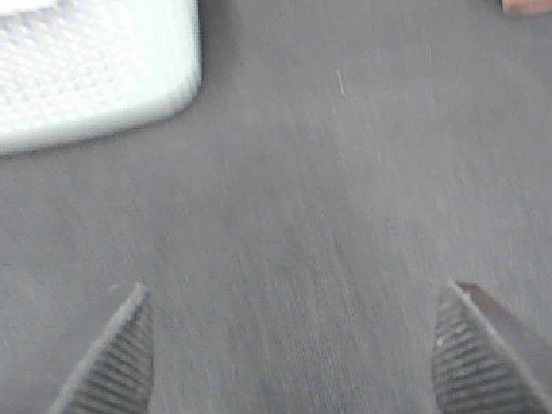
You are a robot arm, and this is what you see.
Q1. What offset, measured in the gripper's frame, separates the fingertips from the basket at pixel (x=31, y=24) in cm?
A1. 13.8 cm left, 1.0 cm up, 26.9 cm forward.

